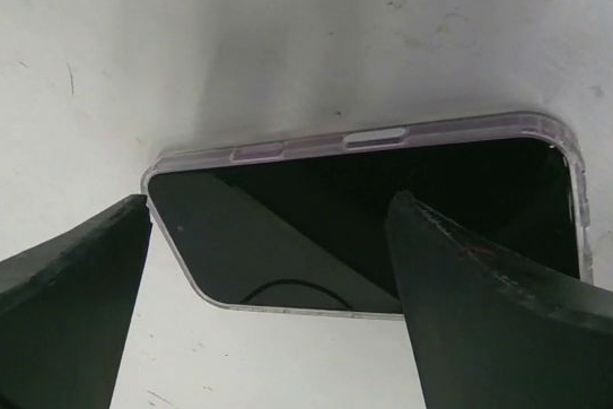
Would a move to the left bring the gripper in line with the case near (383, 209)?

no

